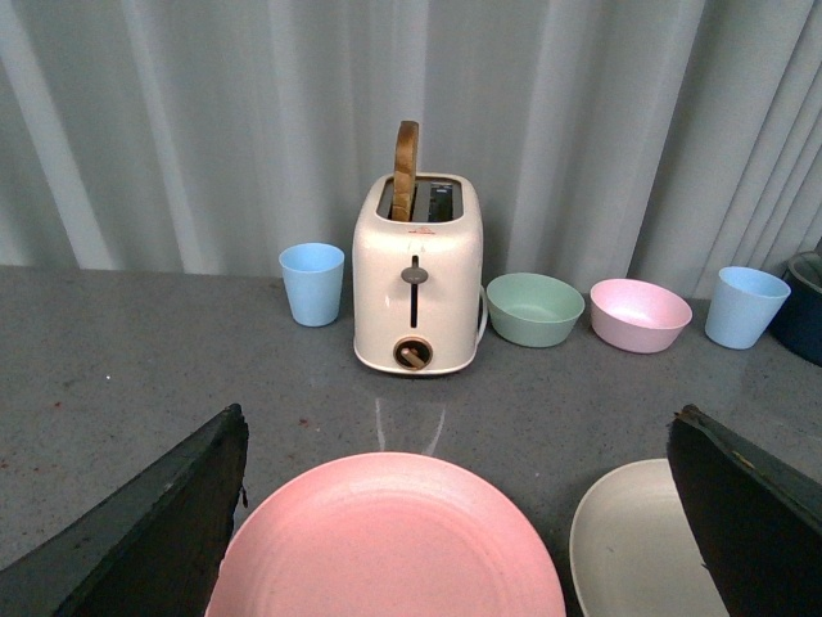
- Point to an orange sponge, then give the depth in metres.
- not in view
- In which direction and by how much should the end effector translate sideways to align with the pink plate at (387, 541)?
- left by 0.026 m
